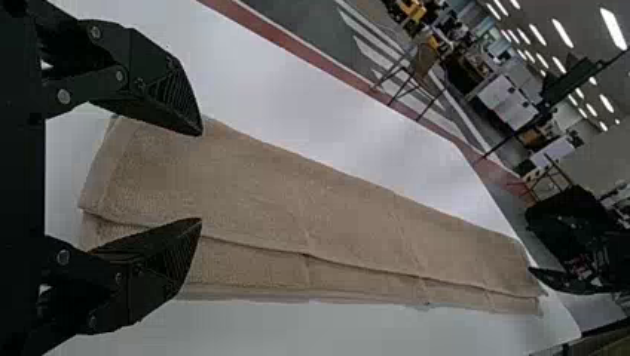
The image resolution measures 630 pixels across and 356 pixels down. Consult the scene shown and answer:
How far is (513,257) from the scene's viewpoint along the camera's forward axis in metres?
0.701

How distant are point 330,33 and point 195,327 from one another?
4432 mm

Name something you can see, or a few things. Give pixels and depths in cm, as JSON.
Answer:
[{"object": "towel", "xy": [297, 200], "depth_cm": 37.2}]

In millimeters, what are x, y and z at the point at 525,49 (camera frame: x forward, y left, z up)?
(6359, -4192, 2541)

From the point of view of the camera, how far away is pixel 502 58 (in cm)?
661.6

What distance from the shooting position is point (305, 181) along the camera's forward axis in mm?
405

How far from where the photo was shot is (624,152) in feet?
17.185

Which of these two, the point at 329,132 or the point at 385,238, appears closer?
the point at 385,238

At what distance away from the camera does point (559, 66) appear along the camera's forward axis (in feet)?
20.181

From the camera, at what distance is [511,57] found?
654.2 centimetres

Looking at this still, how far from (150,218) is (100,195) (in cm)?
3.9

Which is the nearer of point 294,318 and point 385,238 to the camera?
point 294,318

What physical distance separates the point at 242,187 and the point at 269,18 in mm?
3227

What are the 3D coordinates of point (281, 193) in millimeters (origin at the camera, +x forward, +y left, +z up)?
(364, 38, -19)

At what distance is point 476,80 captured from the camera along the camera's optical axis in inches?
273.60

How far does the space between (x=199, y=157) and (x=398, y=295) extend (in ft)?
0.922

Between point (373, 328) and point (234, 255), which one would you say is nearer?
point (234, 255)

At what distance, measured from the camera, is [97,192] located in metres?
0.236
